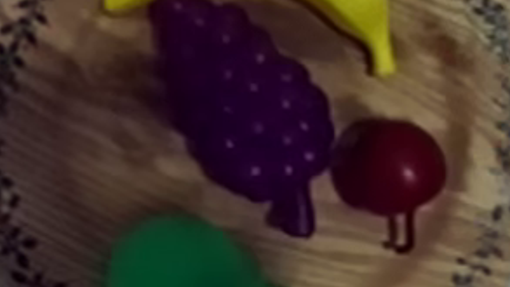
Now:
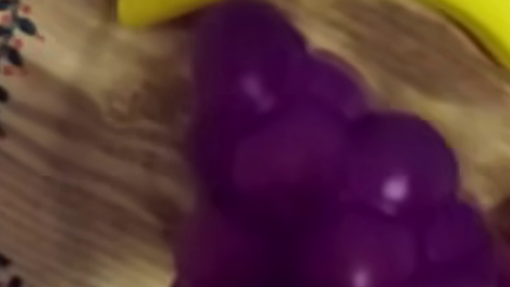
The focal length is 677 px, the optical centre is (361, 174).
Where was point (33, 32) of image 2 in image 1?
[45, 22]
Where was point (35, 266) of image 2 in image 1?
[33, 186]
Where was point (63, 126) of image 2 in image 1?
[60, 84]
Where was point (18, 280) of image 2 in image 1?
[17, 197]
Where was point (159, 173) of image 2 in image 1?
[123, 115]
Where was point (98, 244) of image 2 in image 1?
[78, 169]
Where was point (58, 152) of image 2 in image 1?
[55, 102]
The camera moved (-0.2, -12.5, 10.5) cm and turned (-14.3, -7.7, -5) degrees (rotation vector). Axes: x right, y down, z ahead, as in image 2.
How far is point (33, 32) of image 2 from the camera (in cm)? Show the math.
Match in image 1: (45, 22)
Lens distortion: too large to triangulate
Depth by eye ≈ 20.7 cm
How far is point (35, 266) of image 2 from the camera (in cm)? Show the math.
Match in image 1: (33, 186)
Lens distortion: too large to triangulate
Depth by eye ≈ 23.4 cm
